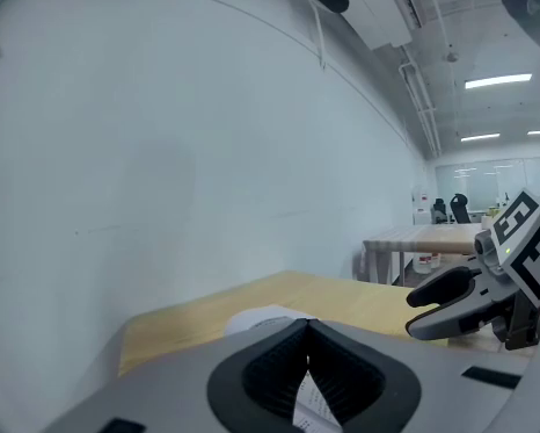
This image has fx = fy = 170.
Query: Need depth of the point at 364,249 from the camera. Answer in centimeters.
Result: 99.0 cm.
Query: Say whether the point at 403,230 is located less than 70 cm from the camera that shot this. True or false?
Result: False.
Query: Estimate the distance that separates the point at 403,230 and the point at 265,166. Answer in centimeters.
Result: 119.2 cm.
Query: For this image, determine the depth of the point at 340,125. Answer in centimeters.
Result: 109.6 cm.
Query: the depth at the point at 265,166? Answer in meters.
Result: 0.725 m.
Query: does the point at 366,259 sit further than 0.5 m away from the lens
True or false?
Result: True.
